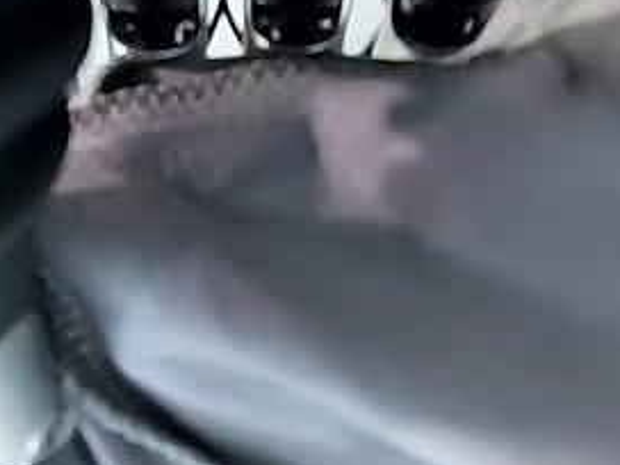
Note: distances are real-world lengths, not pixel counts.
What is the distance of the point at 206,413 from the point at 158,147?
0.04 metres

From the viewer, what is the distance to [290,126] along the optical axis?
97mm

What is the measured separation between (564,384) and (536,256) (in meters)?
0.02

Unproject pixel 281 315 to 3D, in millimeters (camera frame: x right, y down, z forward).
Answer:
(-3, 10, 87)

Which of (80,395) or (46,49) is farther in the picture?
(80,395)

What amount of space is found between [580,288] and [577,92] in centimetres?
2.5

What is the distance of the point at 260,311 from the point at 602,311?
48 millimetres

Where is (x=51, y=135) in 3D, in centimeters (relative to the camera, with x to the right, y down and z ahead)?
(-2.4, -0.9, 6.4)

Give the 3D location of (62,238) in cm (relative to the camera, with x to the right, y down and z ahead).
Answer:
(-3.0, 0.1, 8.4)

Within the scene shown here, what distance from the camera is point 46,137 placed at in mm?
64

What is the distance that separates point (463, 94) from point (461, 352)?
33mm

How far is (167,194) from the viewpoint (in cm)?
9.1

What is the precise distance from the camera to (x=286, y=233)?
9.2 cm

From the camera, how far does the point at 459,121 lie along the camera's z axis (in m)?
0.10

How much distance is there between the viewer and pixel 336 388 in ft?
0.28

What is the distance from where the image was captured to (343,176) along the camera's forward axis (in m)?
0.10

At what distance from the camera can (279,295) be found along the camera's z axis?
3.44 inches

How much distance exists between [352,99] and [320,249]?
0.02m

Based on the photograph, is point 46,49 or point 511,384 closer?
point 46,49

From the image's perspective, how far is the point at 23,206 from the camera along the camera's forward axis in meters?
0.06

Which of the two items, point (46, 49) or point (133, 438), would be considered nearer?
point (46, 49)
